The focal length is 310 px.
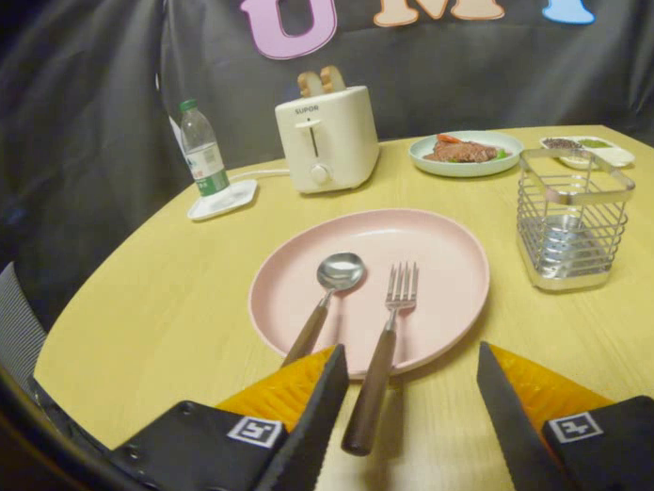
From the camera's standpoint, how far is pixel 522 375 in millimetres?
96

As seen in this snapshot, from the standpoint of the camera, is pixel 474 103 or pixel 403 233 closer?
pixel 403 233

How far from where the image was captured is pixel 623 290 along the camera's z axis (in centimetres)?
16.5

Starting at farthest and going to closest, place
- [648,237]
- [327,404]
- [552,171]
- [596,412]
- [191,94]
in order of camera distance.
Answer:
[191,94]
[552,171]
[648,237]
[327,404]
[596,412]

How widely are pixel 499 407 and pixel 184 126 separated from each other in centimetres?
59.7

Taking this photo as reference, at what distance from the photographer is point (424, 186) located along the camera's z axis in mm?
444

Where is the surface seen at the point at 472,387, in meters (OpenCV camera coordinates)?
(0.085, 0.107, 0.162)

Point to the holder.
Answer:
(572, 219)

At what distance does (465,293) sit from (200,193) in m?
0.512

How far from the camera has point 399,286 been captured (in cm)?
26.2

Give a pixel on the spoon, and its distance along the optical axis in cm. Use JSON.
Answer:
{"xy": [326, 297], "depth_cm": 25.2}

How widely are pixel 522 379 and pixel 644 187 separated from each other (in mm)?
447

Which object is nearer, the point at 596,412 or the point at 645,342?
the point at 596,412

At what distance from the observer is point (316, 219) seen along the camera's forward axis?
0.436 m

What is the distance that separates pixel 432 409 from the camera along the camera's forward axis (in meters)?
0.159

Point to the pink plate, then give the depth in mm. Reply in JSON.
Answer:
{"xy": [457, 254], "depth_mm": 262}

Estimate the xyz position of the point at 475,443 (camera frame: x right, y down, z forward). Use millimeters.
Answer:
(72, 134, 126)

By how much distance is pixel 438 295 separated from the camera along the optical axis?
0.236 meters

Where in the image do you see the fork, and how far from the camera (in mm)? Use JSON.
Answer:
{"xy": [389, 339], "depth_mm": 185}

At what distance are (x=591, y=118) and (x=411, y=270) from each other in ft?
2.681

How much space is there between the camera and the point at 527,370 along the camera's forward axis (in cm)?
9.8
